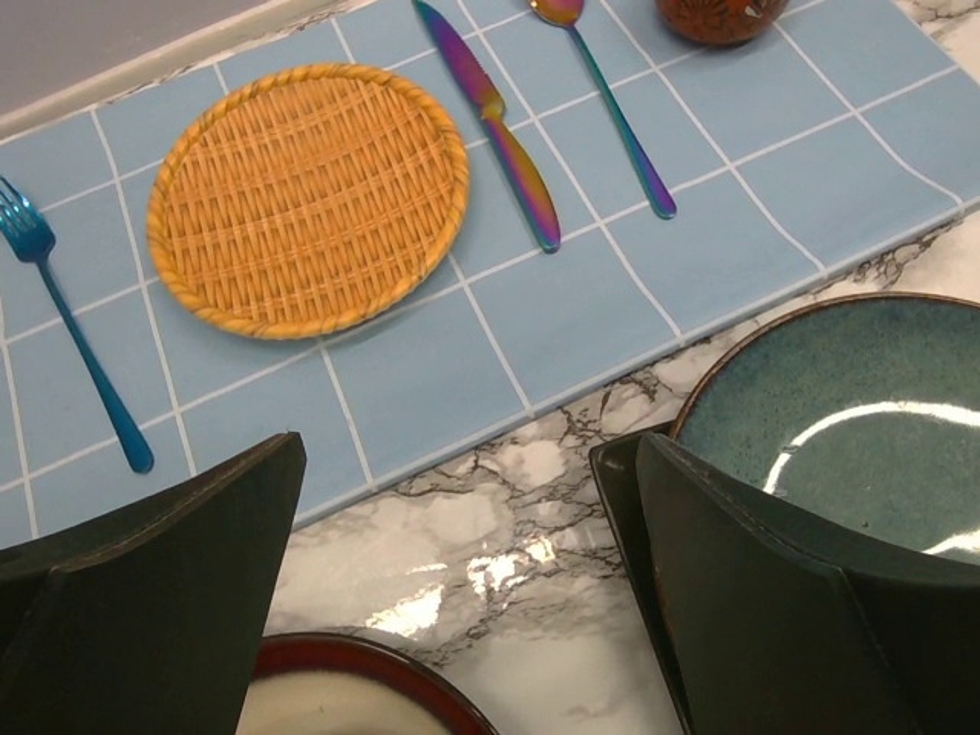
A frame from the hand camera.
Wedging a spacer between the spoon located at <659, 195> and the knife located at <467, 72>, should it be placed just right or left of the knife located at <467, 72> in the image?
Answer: right
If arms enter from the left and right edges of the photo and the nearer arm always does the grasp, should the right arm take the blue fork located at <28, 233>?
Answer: no
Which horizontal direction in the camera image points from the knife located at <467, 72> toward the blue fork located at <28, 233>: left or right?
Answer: left
